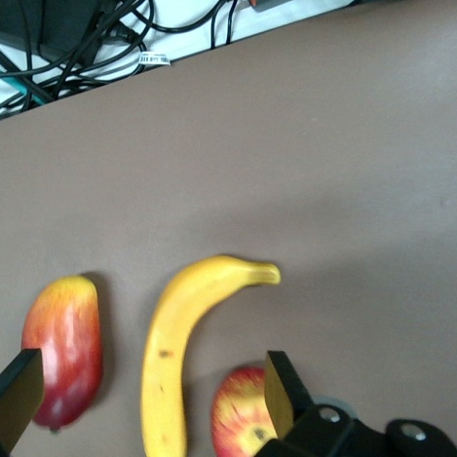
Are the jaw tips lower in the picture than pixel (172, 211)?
yes
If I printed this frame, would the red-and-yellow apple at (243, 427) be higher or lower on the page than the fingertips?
lower
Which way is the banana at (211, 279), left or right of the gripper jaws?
right
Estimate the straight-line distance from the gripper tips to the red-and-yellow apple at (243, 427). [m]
0.130 meters
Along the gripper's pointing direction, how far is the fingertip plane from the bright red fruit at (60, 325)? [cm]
12.4 centimeters
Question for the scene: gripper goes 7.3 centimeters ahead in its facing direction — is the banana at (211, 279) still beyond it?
yes
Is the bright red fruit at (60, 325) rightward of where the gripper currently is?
no
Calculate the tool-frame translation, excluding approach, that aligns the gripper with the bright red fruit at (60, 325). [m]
left by 0.080 meters, then down by 0.025 meters
